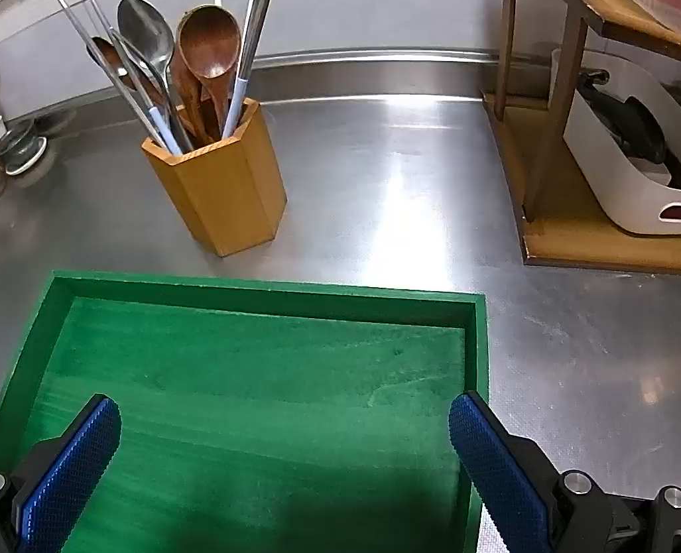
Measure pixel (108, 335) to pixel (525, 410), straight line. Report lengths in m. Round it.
0.30 meters
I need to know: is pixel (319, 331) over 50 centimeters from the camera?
No
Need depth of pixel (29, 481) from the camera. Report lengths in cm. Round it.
6 centimeters
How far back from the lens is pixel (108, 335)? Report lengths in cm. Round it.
27 centimeters
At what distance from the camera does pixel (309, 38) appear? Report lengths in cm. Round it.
39 centimeters
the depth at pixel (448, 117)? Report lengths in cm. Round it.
39 centimeters
